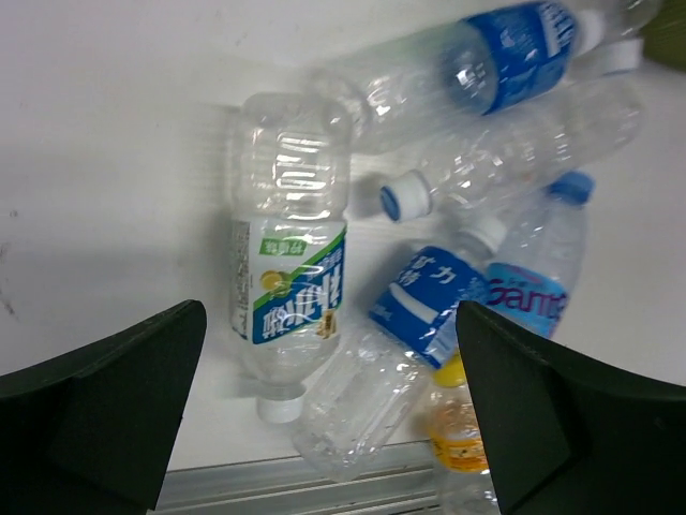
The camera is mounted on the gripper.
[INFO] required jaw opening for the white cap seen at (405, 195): 0.03 m
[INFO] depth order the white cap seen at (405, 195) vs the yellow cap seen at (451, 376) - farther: the yellow cap
